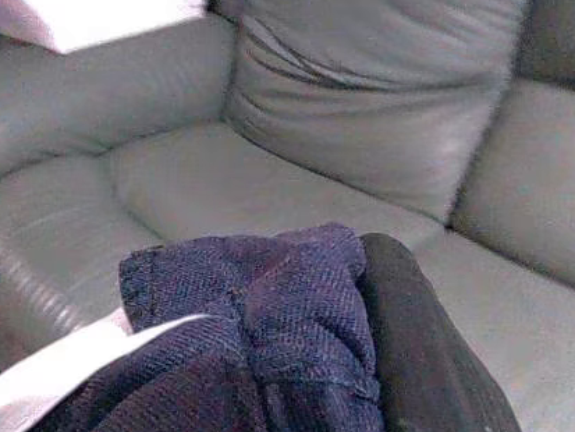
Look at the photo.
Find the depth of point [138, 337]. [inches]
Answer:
2.9
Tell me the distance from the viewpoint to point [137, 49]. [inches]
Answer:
36.6
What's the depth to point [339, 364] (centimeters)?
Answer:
6.4
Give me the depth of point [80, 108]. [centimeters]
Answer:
86.4
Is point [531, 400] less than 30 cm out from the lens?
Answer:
no
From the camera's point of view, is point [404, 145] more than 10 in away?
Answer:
yes
